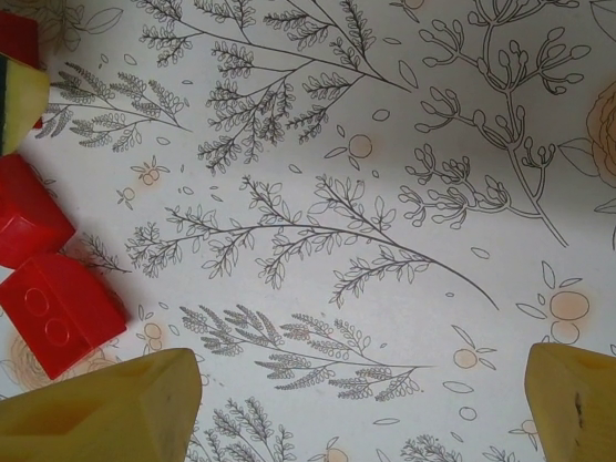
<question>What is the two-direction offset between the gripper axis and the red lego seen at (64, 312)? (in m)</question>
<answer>left 0.124 meters, then down 0.047 meters</answer>
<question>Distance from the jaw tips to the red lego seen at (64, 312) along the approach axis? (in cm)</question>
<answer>7.5 centimeters</answer>
